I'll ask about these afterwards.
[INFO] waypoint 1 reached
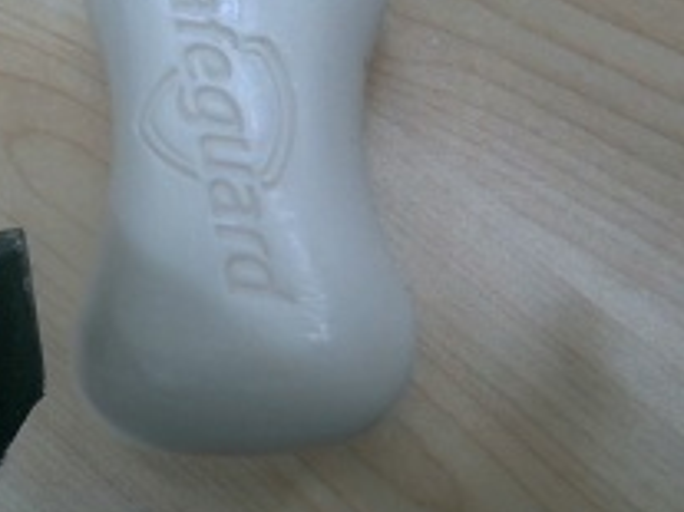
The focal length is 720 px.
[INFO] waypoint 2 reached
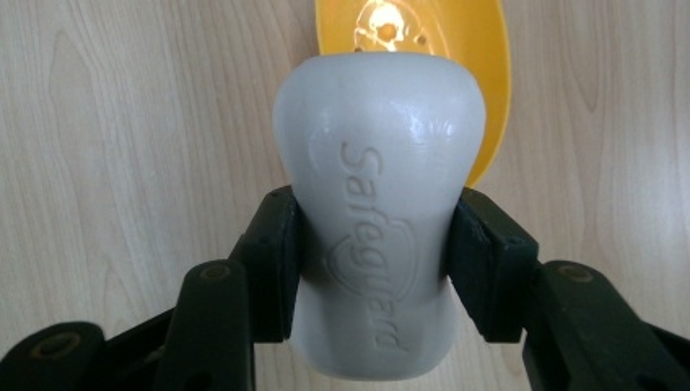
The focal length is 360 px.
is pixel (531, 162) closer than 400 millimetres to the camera Yes
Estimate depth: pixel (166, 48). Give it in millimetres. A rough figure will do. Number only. 188
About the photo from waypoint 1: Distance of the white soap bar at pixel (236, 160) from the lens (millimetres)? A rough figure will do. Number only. 99
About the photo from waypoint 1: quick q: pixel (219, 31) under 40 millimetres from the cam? No
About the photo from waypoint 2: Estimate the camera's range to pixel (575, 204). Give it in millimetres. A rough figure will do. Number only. 205
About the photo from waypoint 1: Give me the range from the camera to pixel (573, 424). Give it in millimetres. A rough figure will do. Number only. 124
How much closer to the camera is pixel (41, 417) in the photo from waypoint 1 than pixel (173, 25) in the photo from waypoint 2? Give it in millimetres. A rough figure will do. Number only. 62
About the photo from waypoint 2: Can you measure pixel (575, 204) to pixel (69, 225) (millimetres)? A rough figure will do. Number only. 286
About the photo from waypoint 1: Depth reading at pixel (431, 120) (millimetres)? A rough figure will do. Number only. 132
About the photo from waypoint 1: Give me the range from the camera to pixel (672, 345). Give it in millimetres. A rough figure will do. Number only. 126
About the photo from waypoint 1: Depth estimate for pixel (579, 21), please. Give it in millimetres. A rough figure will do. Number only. 135
